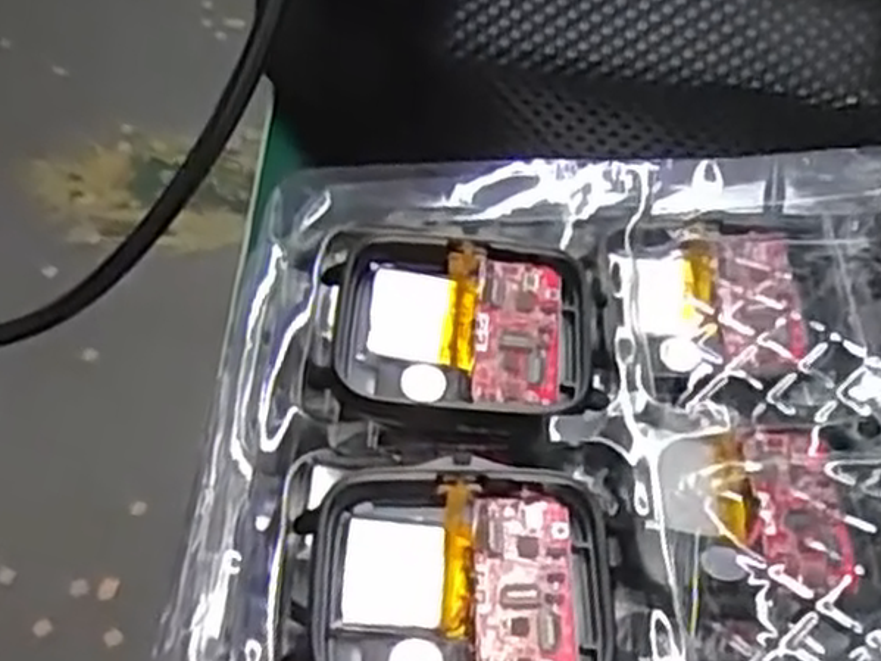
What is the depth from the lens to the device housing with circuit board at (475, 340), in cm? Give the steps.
Opposite edges: (333, 330), (587, 330)
True size across the view ≈ 4.4 cm
Size in the image = 587 - 333 = 254 px
Focal length ≈ 1050 px
Distance from the camera = focal length · true size / size in the image = 1050 · 4.4 / 254 = 18.2 cm
